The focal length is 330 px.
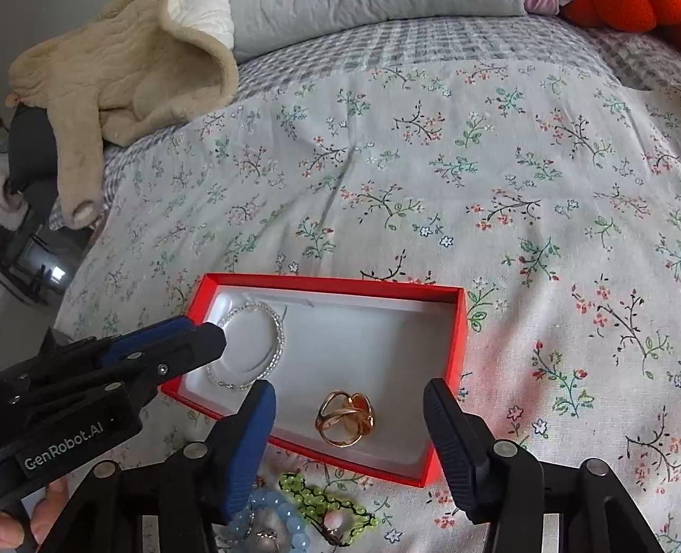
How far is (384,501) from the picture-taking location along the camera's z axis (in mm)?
154

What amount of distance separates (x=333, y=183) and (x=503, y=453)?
0.296 metres

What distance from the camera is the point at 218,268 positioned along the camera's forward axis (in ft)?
0.991

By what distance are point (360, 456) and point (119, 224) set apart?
23.56 inches

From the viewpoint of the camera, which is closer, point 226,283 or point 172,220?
point 226,283

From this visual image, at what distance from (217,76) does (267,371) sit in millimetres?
528

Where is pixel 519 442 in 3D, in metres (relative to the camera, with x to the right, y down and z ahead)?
(0.099, 0.090, 0.145)

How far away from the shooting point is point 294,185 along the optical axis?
1.174 ft

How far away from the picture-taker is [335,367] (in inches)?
6.87

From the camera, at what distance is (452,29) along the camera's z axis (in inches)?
16.00

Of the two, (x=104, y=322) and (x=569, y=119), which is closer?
(x=569, y=119)

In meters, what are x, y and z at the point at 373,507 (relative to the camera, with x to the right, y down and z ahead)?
(0.018, 0.132, 0.155)

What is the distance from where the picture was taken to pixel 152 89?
0.646 meters

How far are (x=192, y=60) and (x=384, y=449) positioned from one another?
2.622 ft

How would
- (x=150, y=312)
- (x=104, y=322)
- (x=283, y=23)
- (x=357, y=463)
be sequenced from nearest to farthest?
(x=357, y=463), (x=150, y=312), (x=104, y=322), (x=283, y=23)

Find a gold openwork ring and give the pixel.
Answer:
(346, 418)

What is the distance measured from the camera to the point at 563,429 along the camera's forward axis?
0.457ft

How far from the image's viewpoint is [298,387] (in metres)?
0.178
